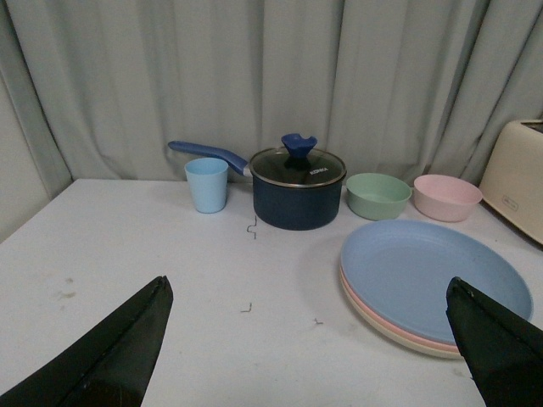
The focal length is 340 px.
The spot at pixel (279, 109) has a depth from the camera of 62.1 centimeters.
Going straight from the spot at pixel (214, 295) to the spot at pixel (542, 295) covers 44.5 centimeters.
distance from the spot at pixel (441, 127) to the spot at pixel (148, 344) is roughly 68.0 centimeters
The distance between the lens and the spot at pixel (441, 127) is 63.6 centimeters.
